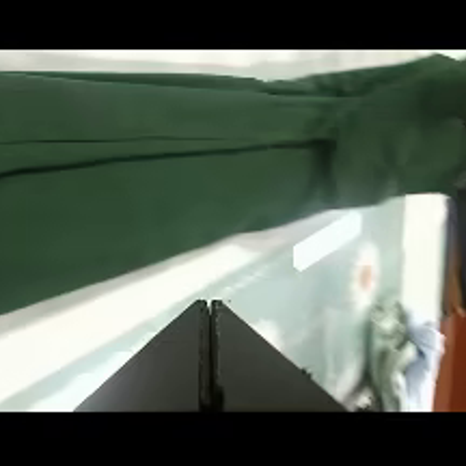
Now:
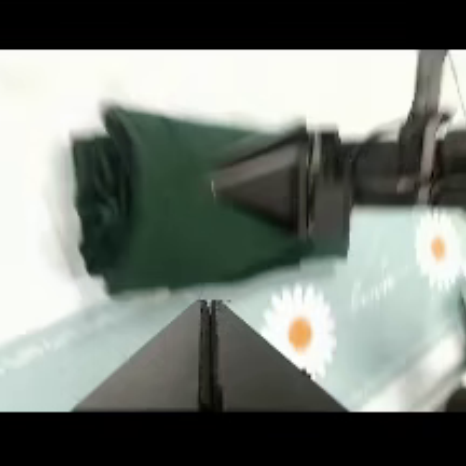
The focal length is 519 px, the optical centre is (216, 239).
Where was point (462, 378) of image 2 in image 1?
[356, 402]
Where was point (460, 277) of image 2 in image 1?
[372, 304]
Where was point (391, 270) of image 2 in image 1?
[330, 300]
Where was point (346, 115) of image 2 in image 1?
hidden
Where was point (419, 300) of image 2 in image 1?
[343, 329]
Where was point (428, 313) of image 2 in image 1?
[346, 341]
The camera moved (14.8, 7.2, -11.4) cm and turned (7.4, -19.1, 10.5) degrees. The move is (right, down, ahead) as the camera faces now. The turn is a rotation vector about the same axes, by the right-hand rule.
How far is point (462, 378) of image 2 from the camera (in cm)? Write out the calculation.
Same point in image 1: (356, 402)
Lens distortion: small
Without the rotation = (356, 402) rotated by (-7.4, 19.1, -10.5) degrees = (627, 464)
Shift in x = 627 - 462 = 165 px
Pixels from centre = 627 - 216 = 411 px
Depth = (focal length × move right - pixels from centre × move ahead) / shift = (519 × 14.8 - 411 × (-11.4)) / 165 = (7681.2 - (-4685.4)) / 165 = 12366.6 / 165 = 74.9 cm
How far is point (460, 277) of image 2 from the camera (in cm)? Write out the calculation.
Same point in image 1: (372, 304)
Lens distortion: small
Without the rotation = (372, 304) rotated by (-7.4, 19.1, -10.5) degrees = (616, 338)
Shift in x = 616 - 460 = 156 px
Pixels from centre = 616 - 216 = 400 px
Depth = (focal length × move right - pixels from centre × move ahead) / shift = (519 × 14.8 - 400 × (-11.4)) / 156 = (7681.2 - (-4560)) / 156 = 12241.2 / 156 = 78.5 cm
